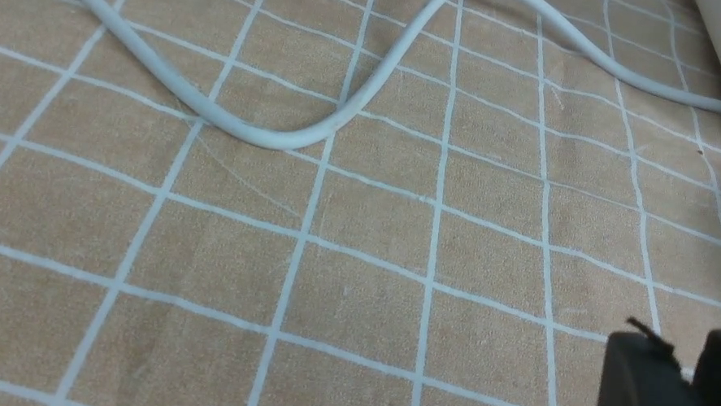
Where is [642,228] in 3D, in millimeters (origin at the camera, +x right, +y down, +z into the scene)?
(125, 11, 322)

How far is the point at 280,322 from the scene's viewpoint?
8.95 inches

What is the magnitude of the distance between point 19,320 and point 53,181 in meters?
0.048

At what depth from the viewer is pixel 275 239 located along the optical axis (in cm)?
24.6

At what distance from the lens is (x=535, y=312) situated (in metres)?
0.270

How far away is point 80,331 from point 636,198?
0.245 metres

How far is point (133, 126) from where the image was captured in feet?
0.835

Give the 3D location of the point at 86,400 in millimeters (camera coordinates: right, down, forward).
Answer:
(-70, 50, 192)

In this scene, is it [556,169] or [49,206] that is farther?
[556,169]

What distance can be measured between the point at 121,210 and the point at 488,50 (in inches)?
8.45

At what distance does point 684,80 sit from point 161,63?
0.307 meters

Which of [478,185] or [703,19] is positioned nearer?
[478,185]

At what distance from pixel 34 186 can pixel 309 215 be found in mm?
86

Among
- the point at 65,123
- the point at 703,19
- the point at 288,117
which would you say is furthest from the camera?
the point at 703,19

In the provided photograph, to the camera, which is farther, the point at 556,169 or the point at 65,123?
the point at 556,169

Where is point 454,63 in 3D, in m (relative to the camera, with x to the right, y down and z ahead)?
(0.046, -0.068, 0.354)

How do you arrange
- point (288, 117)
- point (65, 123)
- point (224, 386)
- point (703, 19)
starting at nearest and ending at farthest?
point (224, 386)
point (65, 123)
point (288, 117)
point (703, 19)

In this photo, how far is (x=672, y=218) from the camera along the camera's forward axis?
1.097ft

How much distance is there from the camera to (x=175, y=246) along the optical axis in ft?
0.753

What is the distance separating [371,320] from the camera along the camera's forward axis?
24.1 centimetres

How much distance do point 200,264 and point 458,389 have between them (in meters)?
0.091

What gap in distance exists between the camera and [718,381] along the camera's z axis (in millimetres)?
102

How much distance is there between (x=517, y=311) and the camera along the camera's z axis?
0.268m
